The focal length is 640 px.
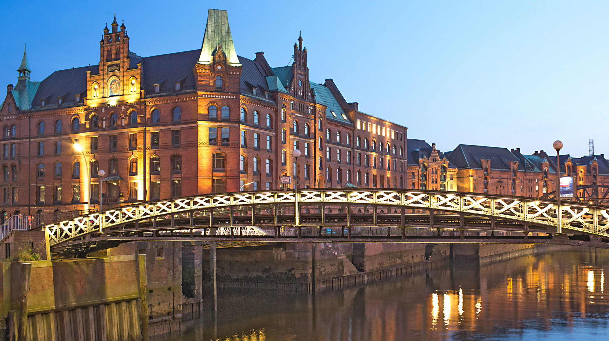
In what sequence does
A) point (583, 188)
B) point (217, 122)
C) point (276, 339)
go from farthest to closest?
point (217, 122) > point (583, 188) > point (276, 339)

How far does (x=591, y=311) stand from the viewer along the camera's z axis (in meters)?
57.0

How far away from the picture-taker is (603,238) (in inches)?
1227

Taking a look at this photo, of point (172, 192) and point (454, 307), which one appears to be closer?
point (454, 307)

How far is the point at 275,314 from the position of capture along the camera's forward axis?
5484 centimetres

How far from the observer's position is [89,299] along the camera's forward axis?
39281 mm

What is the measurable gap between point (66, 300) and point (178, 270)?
13.5 meters

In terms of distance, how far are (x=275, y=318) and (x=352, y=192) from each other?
802 inches

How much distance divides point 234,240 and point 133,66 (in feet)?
151

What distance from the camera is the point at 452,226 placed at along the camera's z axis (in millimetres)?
34062

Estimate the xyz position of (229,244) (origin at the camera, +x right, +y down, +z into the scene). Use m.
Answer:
(-7.18, 7.10, 61.28)

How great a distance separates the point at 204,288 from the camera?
64000 mm

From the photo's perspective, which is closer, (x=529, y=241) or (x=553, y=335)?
(x=529, y=241)

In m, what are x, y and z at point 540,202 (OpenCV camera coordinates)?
(11.54, 1.55, 31.27)

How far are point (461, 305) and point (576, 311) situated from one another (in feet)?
33.8

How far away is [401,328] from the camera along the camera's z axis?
51.1 meters

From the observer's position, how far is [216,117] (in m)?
73.4

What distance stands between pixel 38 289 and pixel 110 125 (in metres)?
44.7

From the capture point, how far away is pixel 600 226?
29875 millimetres

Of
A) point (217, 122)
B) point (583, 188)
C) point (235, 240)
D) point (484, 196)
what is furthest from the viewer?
point (217, 122)

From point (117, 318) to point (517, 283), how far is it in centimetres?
5311

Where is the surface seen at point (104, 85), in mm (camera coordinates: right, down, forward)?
(-24679, -10491, 78938)

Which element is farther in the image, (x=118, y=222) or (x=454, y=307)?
(x=454, y=307)
